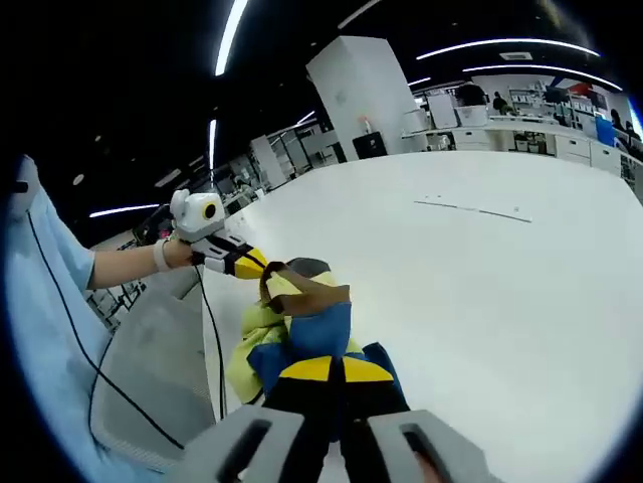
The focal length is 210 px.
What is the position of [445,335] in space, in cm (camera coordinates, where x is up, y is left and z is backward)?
(-8.4, -12.0, -19.1)

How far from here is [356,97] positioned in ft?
7.227

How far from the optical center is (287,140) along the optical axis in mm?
4982

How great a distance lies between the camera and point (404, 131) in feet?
7.366

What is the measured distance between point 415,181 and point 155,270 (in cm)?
72.8

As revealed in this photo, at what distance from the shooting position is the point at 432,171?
0.639 meters

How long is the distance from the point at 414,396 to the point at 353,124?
310.0 centimetres

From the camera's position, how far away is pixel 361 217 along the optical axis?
0.525 metres

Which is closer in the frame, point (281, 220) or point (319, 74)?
point (281, 220)

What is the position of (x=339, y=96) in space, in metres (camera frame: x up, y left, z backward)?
(2.270, -0.097, -2.376)

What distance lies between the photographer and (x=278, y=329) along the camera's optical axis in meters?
0.245

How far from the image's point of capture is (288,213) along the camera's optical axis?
83.6 centimetres

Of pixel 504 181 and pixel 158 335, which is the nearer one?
pixel 158 335

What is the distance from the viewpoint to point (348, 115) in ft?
8.211

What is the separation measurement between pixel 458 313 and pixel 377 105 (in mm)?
2775

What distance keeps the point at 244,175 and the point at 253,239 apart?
524.4cm

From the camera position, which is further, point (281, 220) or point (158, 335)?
point (281, 220)
